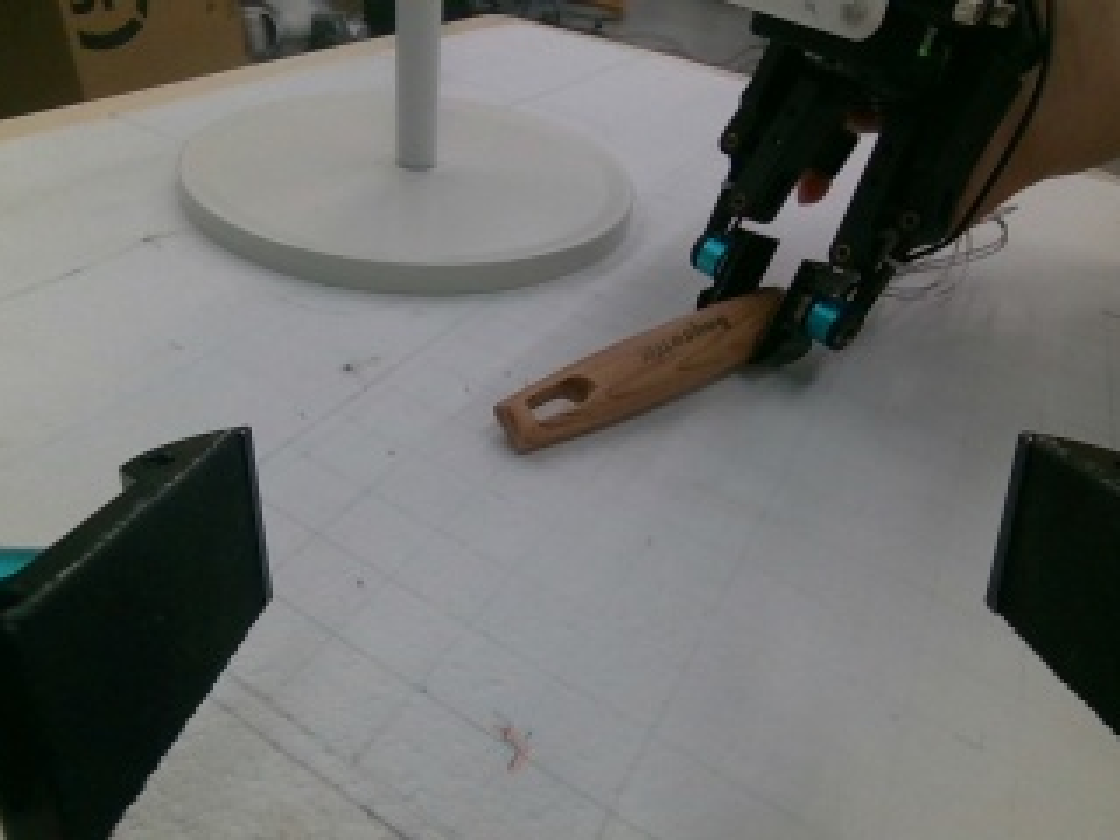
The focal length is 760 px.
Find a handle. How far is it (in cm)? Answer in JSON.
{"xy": [684, 355], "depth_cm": 25.2}
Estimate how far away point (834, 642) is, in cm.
18.4
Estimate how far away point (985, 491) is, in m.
0.240
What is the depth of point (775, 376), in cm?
27.9
